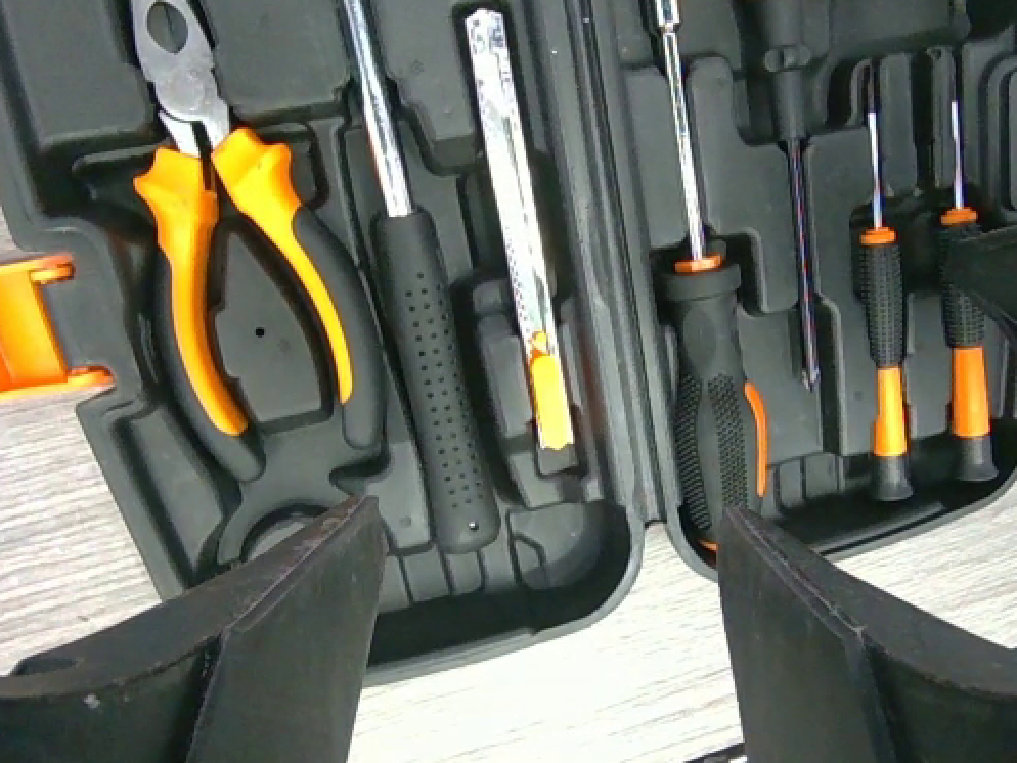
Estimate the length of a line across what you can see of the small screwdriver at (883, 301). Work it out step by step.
Real size: about 14.2 cm
Edge pixels: (872, 72), (893, 499)
Apparent size = sqrt((893 - 872)^2 + (499 - 72)^2) = 428 px
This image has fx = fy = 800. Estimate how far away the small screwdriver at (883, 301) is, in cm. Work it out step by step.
Distance from the camera = focal length * real size / apparent size = 800 * 14.2 / 428 = 26.5 cm
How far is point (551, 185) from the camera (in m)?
0.228
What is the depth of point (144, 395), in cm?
21.3
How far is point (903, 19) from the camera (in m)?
0.258
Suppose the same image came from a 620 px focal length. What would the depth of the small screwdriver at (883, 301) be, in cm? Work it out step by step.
Distance from the camera = focal length * real size / apparent size = 620 * 14.2 / 428 = 20.6 cm
